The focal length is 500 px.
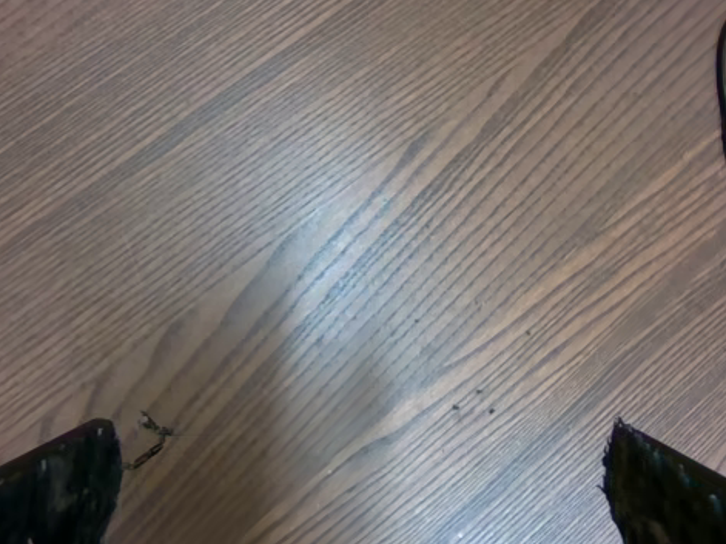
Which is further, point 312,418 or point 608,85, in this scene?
point 608,85

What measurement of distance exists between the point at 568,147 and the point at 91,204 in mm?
297

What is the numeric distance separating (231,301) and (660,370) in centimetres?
27.7

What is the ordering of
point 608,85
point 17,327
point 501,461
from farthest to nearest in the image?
point 608,85, point 501,461, point 17,327

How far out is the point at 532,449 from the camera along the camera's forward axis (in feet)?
1.01

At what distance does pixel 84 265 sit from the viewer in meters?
0.28

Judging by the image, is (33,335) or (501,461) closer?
(33,335)

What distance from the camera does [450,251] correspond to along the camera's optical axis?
0.31 metres

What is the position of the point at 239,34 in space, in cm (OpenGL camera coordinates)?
(-7.6, 14.6, -30.7)

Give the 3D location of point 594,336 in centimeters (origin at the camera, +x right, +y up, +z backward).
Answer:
(14.9, -4.2, -32.0)

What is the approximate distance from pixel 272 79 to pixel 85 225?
0.14 meters

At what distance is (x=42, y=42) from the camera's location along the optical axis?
29.1 cm

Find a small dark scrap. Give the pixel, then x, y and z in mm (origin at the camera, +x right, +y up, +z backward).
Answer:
[148, 456], at (-119, -103, -278)

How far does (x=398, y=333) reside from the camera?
30.3 cm

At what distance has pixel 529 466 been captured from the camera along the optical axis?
0.31 meters

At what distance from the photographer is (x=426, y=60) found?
32.2cm

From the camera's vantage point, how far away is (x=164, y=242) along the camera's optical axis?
11.41 inches

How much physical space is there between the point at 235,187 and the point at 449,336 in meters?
0.16
